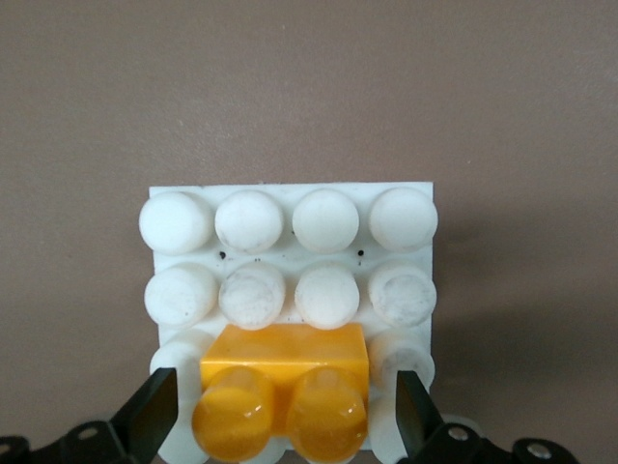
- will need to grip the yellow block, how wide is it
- 44 mm
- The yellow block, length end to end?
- 61 mm
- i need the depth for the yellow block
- 144 mm
